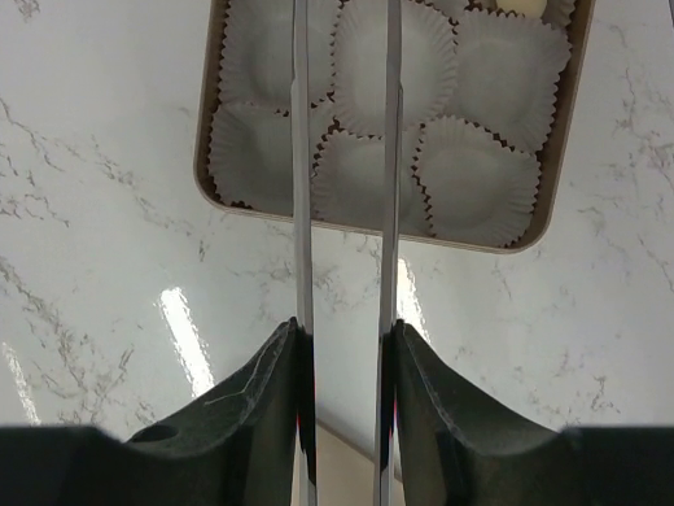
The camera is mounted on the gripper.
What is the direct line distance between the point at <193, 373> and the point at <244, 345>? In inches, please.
Roughly 1.5 inches.
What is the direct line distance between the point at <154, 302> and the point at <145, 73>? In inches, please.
Roughly 5.5 inches.
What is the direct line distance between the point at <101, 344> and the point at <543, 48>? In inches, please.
Roughly 12.5 inches.
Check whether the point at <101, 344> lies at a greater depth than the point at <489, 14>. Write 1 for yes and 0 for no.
1
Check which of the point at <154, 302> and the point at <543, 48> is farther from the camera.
The point at <154, 302>.
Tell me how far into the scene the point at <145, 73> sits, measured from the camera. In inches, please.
Roughly 12.1 inches.
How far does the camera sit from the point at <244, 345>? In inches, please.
Roughly 12.8 inches.
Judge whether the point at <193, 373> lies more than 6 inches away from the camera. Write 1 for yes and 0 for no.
1
